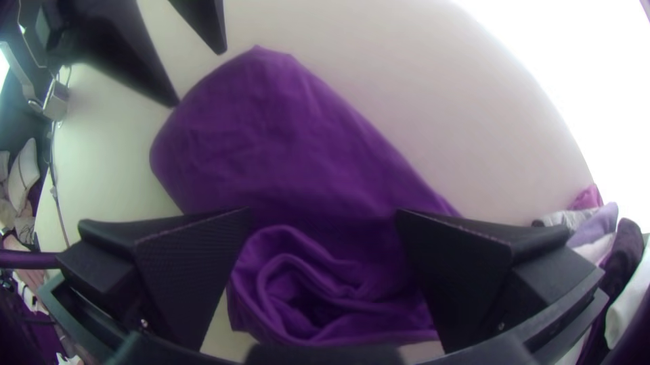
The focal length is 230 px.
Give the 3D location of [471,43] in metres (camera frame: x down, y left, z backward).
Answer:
(-0.146, -0.191, -0.235)

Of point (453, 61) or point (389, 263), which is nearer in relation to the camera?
point (389, 263)

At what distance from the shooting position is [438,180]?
19.8cm

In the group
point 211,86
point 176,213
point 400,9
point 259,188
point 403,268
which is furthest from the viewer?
point 400,9

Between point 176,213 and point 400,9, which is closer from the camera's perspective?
point 176,213

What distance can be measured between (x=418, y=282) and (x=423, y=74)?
211 mm

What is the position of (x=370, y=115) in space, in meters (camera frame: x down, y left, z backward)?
(-0.037, -0.042, -0.214)

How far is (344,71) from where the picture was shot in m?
0.226

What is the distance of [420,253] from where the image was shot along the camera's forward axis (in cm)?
7.8

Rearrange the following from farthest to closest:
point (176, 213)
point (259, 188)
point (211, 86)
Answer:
point (176, 213) → point (211, 86) → point (259, 188)

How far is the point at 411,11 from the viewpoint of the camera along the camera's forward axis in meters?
0.247

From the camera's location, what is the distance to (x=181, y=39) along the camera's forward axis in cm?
25.2

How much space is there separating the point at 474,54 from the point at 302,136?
0.846 ft

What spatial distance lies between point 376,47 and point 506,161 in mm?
193

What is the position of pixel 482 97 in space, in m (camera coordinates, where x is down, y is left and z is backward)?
(-0.066, -0.179, -0.217)

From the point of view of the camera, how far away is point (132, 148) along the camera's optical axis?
217mm

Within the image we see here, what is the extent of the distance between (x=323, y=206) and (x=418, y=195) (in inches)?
1.78

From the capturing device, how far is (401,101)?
21.7cm

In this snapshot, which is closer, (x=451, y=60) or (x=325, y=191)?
(x=325, y=191)

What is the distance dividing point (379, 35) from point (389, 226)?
0.220 m

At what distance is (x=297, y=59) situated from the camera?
9.13 inches

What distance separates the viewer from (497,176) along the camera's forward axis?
0.196 metres

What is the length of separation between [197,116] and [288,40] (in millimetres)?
149
